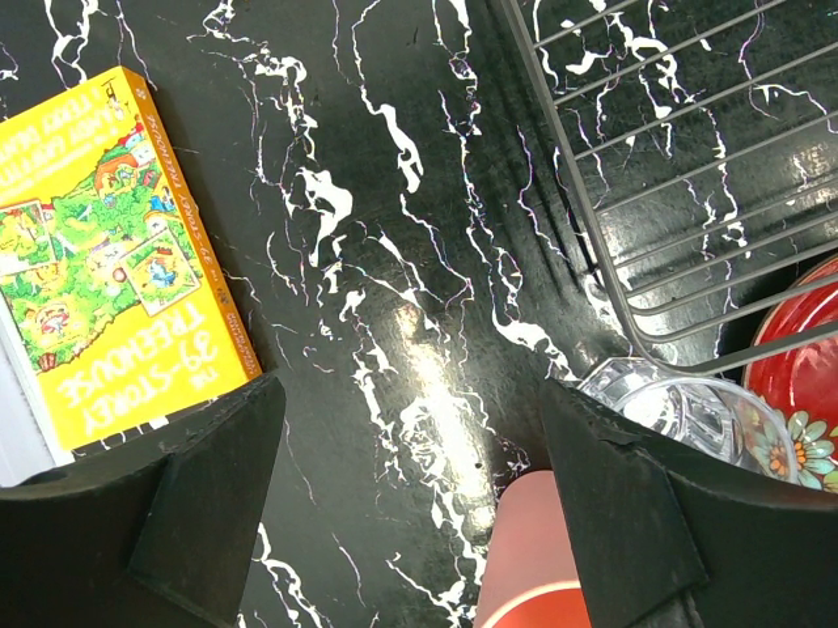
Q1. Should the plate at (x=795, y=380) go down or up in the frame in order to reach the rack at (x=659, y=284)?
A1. Up.

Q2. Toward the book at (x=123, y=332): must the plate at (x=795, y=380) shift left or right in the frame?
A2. Left.

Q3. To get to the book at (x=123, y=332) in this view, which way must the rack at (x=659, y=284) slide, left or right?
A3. Left.

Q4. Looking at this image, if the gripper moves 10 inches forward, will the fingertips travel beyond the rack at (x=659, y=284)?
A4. Yes.

